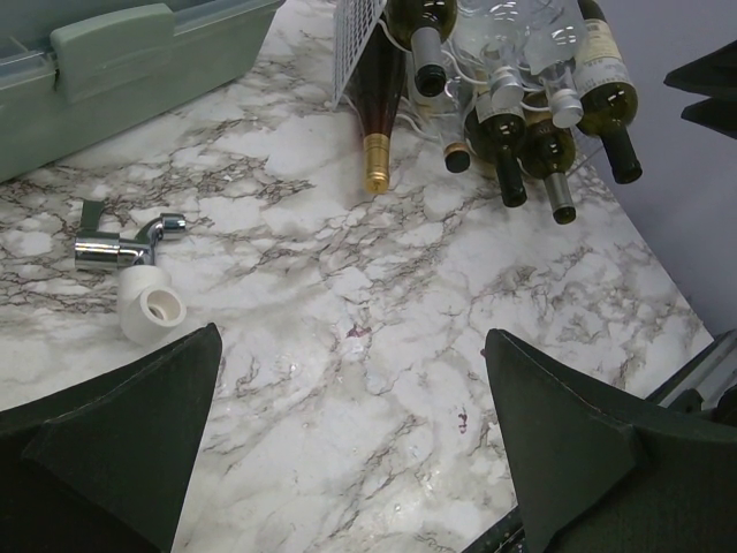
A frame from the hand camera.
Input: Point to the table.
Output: 380,380
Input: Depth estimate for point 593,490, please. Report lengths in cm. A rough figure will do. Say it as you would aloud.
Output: Eight centimetres
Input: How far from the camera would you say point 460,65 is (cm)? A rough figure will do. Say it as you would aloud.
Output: Fifty-four centimetres
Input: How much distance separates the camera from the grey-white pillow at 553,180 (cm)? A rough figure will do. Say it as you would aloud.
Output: No grey-white pillow in view
